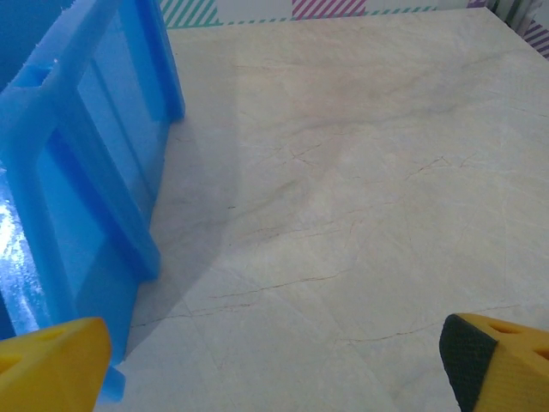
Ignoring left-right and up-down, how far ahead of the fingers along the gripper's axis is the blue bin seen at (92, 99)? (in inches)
approximately 2.5 in

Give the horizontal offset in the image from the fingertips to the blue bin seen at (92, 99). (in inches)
2.7 in left

